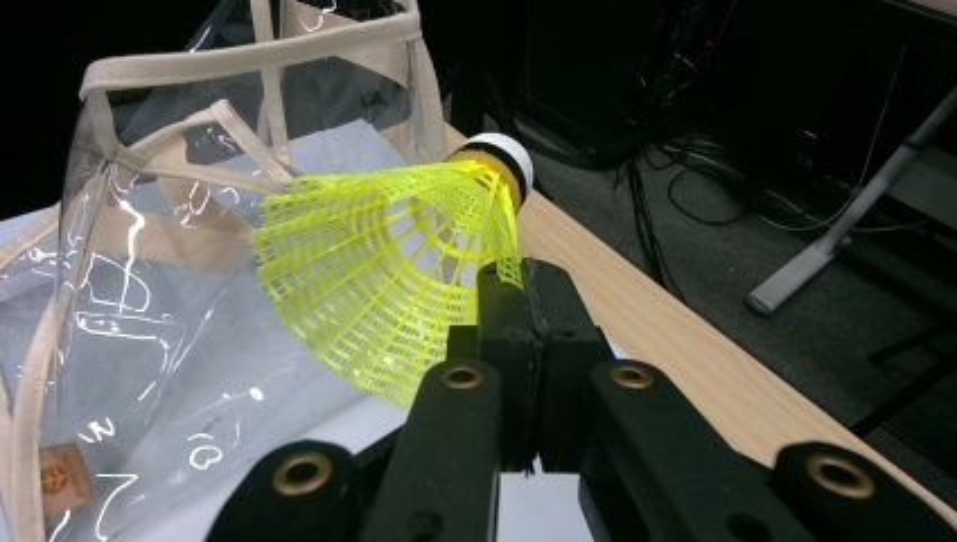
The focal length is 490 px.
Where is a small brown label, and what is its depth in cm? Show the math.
Location: (59, 479)
Edges: (62, 446), (69, 509)
Apparent size = √((69 - 62)² + (509 - 446)²) = 63 px
Physical size ≈ 3.0 cm
Depth = focal length × physical size / apparent size = 490 × 3.0 / 63 = 23.3 cm
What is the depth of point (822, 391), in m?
1.13
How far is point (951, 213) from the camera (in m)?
1.17
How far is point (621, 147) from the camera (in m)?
1.62
